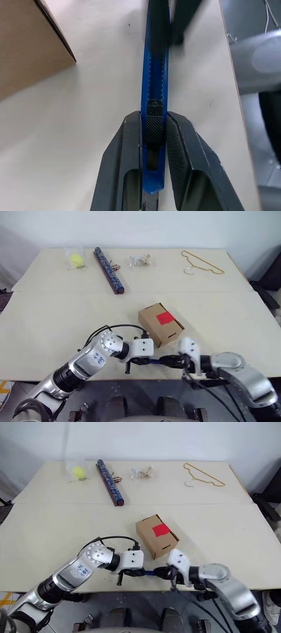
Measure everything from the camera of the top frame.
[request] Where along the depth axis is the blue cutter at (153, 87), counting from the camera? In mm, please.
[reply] Looks like 100mm.
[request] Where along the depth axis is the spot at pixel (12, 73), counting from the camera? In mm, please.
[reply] Looks like 86mm.
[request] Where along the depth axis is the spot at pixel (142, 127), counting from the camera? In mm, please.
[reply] Looks like 94mm.
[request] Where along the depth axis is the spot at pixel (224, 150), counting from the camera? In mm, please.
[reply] Looks like 98mm.
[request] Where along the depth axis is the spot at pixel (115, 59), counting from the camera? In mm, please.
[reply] Looks like 111mm.
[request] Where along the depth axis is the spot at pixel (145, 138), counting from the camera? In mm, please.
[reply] Looks like 93mm.
